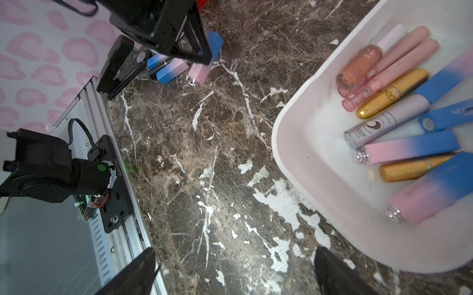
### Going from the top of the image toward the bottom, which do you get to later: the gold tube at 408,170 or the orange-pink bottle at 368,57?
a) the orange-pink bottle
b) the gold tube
b) the gold tube

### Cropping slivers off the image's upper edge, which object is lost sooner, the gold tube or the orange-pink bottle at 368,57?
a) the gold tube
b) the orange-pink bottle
b) the orange-pink bottle

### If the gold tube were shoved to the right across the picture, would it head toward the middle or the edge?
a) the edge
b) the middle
a) the edge

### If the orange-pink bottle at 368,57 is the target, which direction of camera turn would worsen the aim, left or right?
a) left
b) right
a) left

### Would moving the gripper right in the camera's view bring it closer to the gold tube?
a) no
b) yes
b) yes

